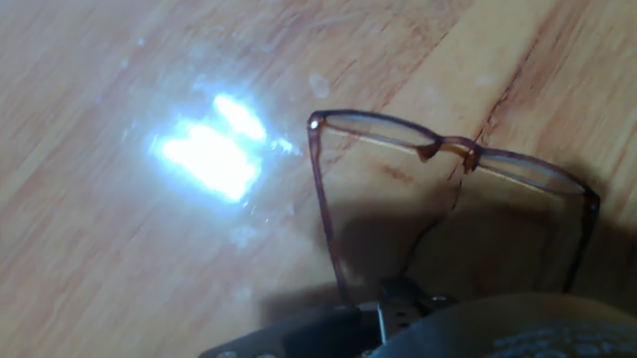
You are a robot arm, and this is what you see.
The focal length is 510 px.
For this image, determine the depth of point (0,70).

22.6 cm

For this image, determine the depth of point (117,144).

22.9 cm

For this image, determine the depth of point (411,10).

24.0 cm

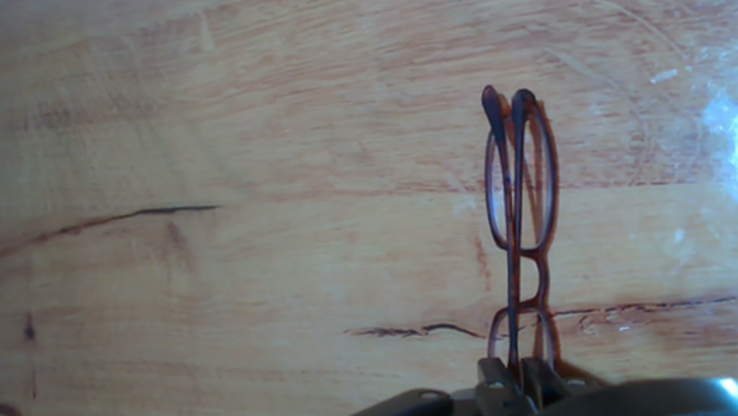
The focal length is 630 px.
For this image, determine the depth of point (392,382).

26.2 cm

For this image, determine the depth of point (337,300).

28.2 cm

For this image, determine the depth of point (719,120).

19.4 cm

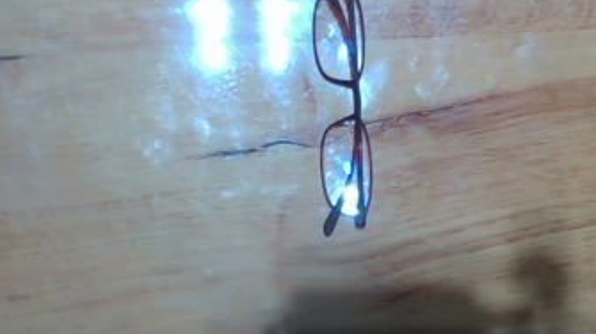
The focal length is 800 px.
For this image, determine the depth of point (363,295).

43.1 cm

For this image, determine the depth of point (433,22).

42.6 cm

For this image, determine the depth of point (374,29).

42.5 cm

